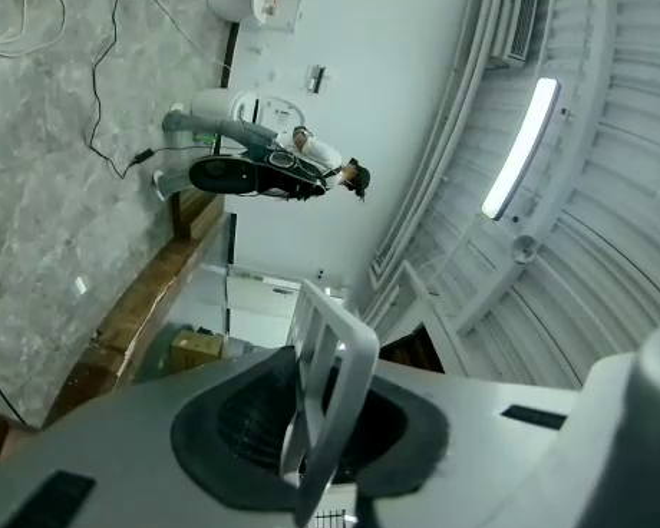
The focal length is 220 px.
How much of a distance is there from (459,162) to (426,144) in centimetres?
46.9

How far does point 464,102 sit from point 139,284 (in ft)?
11.484

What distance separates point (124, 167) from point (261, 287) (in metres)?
2.829

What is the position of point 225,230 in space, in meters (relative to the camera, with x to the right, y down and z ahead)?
(-1.416, -0.453, 2.721)

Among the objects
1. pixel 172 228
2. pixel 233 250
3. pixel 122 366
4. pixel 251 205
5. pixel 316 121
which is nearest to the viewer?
pixel 122 366

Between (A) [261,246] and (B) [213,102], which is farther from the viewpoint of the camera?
(A) [261,246]

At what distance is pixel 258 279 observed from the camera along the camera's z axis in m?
3.435

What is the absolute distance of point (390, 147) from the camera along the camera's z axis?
2435mm

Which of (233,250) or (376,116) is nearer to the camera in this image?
(376,116)

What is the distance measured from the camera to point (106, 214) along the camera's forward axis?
0.823m

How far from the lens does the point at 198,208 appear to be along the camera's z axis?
1908 mm

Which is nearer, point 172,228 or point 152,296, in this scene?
point 152,296

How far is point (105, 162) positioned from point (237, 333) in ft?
13.951

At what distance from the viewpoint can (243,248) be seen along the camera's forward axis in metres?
3.107

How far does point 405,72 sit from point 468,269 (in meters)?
2.263

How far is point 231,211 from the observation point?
2.699m

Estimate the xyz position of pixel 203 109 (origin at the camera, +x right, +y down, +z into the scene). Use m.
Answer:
(-1.049, -1.315, 1.382)

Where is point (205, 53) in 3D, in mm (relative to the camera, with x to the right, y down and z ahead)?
(-1034, -1856, 1208)

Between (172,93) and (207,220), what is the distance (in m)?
1.304

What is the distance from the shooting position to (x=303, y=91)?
75.78 inches

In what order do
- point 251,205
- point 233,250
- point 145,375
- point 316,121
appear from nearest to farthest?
point 145,375 < point 316,121 < point 251,205 < point 233,250

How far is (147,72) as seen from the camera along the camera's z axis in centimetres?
71.5

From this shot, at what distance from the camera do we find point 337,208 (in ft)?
9.439
